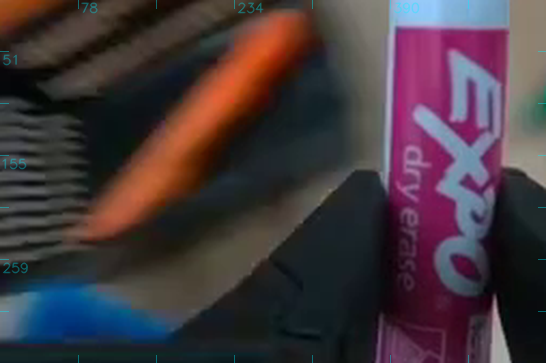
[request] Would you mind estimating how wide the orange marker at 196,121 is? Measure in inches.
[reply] 0.9 inches
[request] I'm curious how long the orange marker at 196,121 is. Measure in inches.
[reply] 4.6 inches
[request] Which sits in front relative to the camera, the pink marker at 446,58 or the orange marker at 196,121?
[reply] the pink marker
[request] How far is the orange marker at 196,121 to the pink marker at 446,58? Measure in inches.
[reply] 7.8 inches
